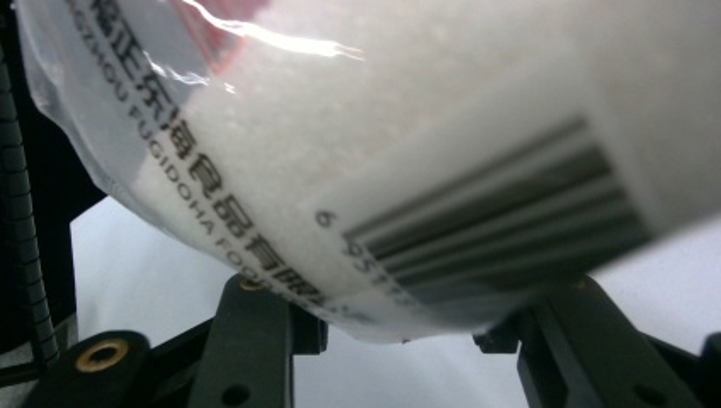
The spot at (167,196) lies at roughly 6.4cm from the camera.
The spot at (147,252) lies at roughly 27.5cm from the camera.
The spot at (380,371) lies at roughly 16.1cm from the camera.
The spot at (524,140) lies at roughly 4.8cm from the camera.
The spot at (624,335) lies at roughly 5.7cm from the camera.
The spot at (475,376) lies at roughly 14.6cm from the camera.
